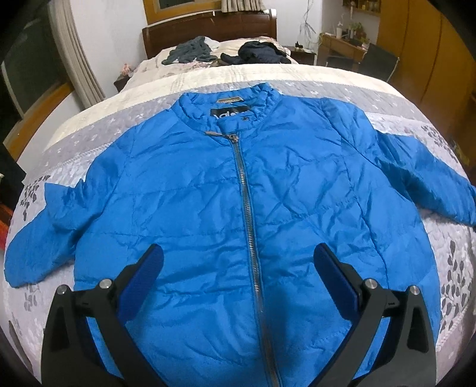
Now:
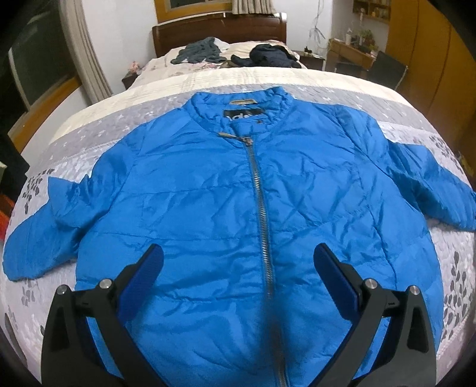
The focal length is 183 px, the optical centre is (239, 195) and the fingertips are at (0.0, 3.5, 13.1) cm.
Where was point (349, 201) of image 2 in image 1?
[336, 192]
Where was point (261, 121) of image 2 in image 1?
[247, 118]
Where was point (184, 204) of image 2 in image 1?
[173, 202]
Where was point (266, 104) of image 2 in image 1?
[252, 100]
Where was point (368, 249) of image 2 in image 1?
[356, 240]
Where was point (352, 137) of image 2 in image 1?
[339, 129]
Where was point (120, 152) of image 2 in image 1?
[112, 155]
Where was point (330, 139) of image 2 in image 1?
[316, 132]
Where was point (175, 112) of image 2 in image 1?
[164, 113]
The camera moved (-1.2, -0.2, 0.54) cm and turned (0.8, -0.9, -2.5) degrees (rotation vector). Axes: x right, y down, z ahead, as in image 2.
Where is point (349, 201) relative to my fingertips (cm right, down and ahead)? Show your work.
Match in image 1: (336, 192)
Lens distortion: too large to triangulate
Depth: about 18.1 cm
Right of the camera: about 12.6 cm
Down from the camera: about 0.7 cm
Offset = (right, down, depth) - fingertips = (12.6, 0.7, 18.1) - (0.0, 3.5, 13.1) = (12.6, -2.8, 5.0) cm
Would closing now pinch that exact spot? no
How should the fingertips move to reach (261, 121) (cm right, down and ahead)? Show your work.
Match in image 1: (247, 118)
Lens distortion: small
Without the rotation = (247, 118) rotated by (-0.8, 0.9, 2.5) degrees = (253, 121)
Shift in x = 253 - 261 = -8 px, too small to triangulate
Depth: about 26.2 cm
Right of the camera: about 3.4 cm
Down from the camera: about -11.2 cm
Offset = (right, down, depth) - fingertips = (3.4, -11.2, 26.2) - (0.0, 3.5, 13.1) = (3.4, -14.7, 13.1) cm
Would closing now pinch that exact spot? no
